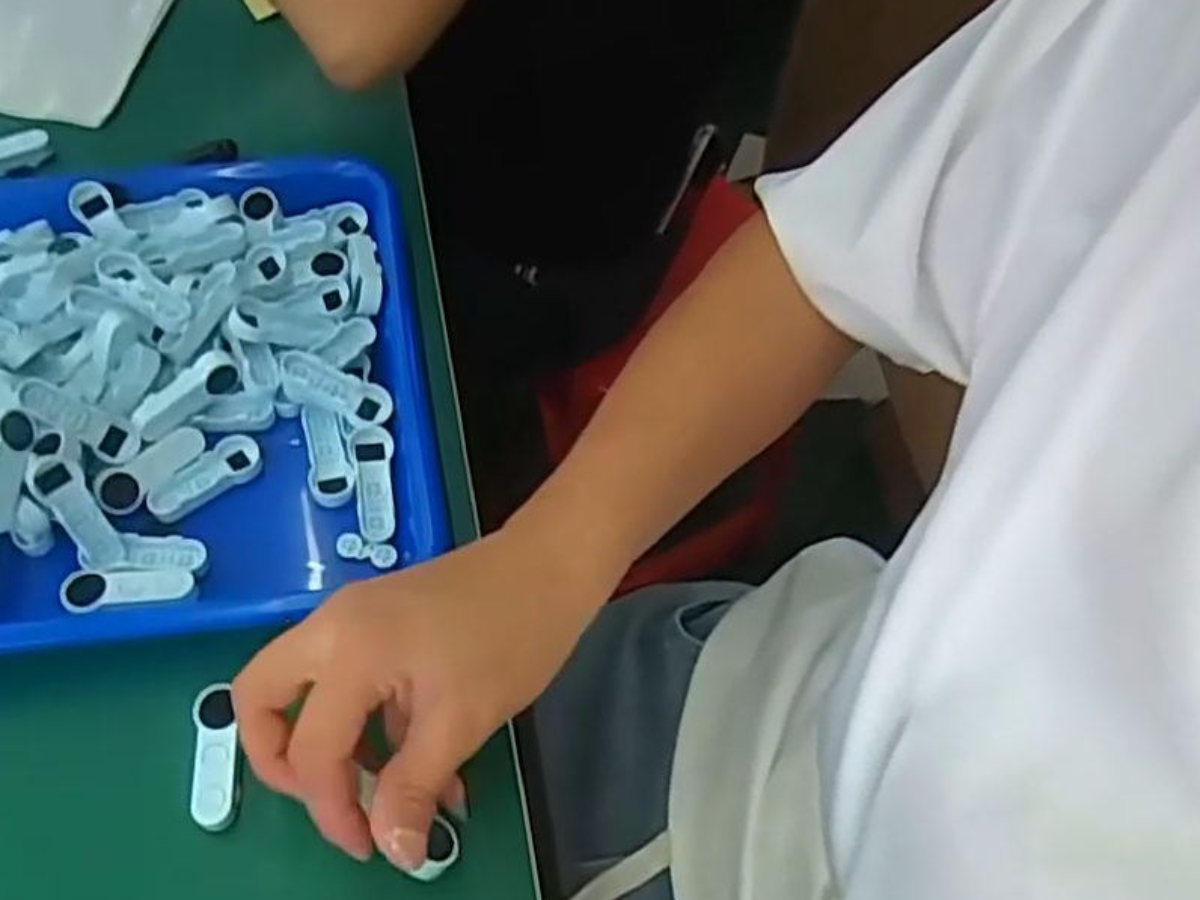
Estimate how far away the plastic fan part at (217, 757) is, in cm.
34.1
